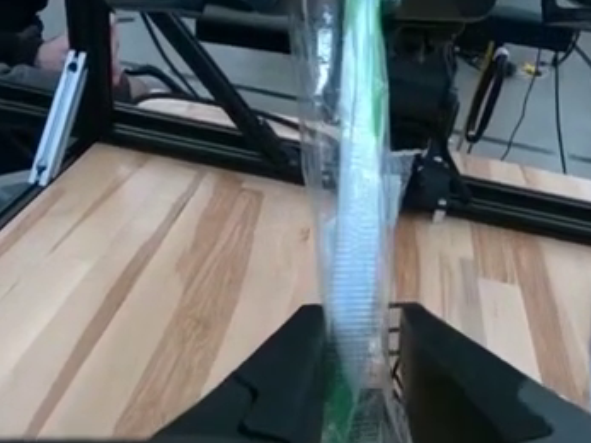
What's the camera's distance to point (292, 212)? I need it in metres.
0.61 m
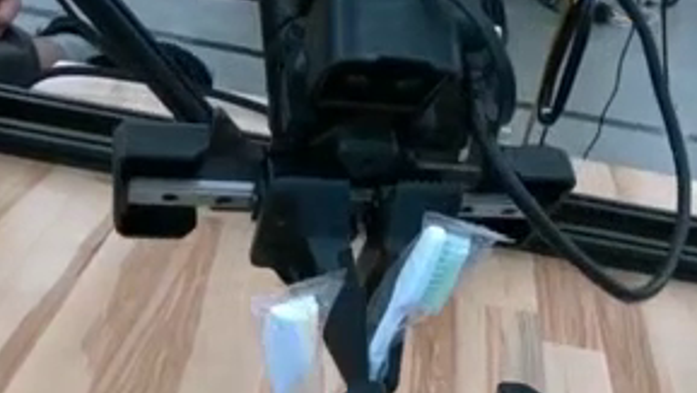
What's the camera's distance to point (435, 59)? I need it in metres.
0.26 m
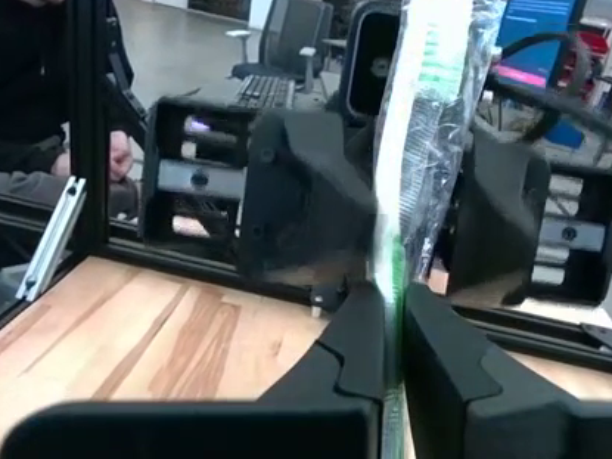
What's the camera's distance to point (149, 368)? I need it in metres.
0.49 m
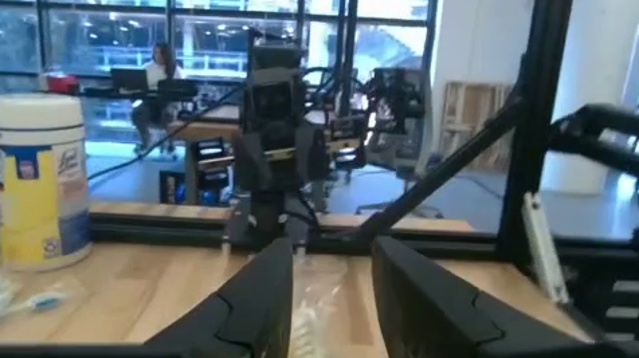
What's the camera's distance to point (595, 15)? I need it in metres.
3.77 m
